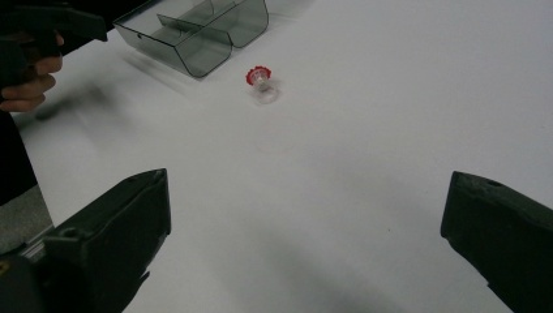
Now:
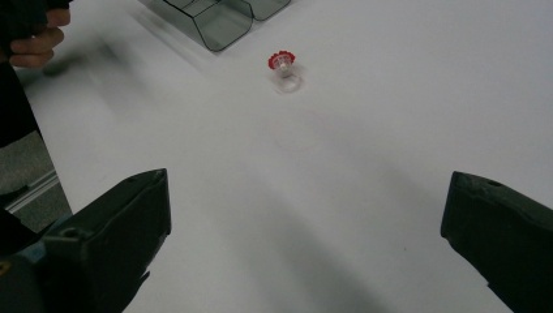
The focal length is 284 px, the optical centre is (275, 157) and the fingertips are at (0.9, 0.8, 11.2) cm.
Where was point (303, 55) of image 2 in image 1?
[280, 71]
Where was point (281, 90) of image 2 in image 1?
[259, 102]
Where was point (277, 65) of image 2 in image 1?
[254, 80]
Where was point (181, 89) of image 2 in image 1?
[167, 114]
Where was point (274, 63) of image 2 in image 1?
[251, 79]
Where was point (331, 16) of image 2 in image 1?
[304, 35]
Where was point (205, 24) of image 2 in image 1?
[188, 56]
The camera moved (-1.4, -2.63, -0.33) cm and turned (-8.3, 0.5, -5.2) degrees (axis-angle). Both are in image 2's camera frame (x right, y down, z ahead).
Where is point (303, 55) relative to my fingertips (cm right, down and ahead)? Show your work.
Match in image 1: (280, 71)
Lens distortion: small
Without the rotation = (280, 71) rotated by (8.3, -0.5, 5.2) degrees = (288, 25)
Disparity in y = 25 - 55 = -30 px
Pixels from centre = 25 - 157 = -132 px
Depth = (focal length * move down - pixels from centre * move ahead) / disparity = (284 * (-2.63) - (-132) * (-0.33)) / (-30) = (-746.92 - 43.56) / (-30) = -790.48 / (-30) = 26.3 cm
Right of the camera = (x - centre x) * depth / focal length = (303 - 275) * 26.3 / 284 = 2.6 cm
Down from the camera = (y - centre y) * depth / focal length = (55 - 157) * 26.3 / 284 = -9.4 cm
From the fingertips = (right, down, depth) - fingertips = (2.6, -9.4, 26.3) - (0.9, 0.8, 11.2) = (1.7, -10.2, 15.1) cm
Between the fingers? no
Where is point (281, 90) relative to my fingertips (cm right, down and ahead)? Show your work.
Match in image 1: (259, 102)
Lens distortion: small
Without the rotation = (259, 102) rotated by (8.3, -0.5, 5.2) degrees = (263, 56)
Disparity in y = 56 - 90 = -34 px
Pixels from centre = 56 - 157 = -101 px
Depth = (focal length * move down - pixels from centre * move ahead) / disparity = (284 * (-2.63) - (-101) * (-0.33)) / (-34) = (-746.92 - 33.33) / (-34) = -780.25 / (-34) = 22.9 cm
Right of the camera = (x - centre x) * depth / focal length = (281 - 275) * 22.9 / 284 = 0.5 cm
Down from the camera = (y - centre y) * depth / focal length = (90 - 157) * 22.9 / 284 = -5.4 cm
From the fingertips = (right, down, depth) - fingertips = (0.5, -5.4, 22.9) - (0.9, 0.8, 11.2) = (-0.4, -6.2, 11.7) cm
Between the fingers? no
